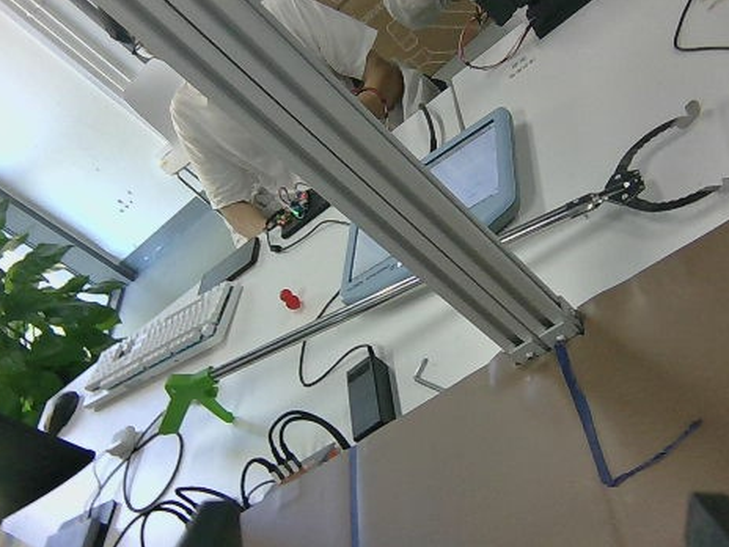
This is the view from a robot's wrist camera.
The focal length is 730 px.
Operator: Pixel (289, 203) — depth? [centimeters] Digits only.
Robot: 132.7
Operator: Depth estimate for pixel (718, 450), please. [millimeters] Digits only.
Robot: 476
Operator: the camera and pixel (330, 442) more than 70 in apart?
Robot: no
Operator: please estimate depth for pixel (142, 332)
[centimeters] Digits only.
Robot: 148.8
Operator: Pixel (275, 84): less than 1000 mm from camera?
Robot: yes
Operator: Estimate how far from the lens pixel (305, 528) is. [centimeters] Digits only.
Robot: 72.6
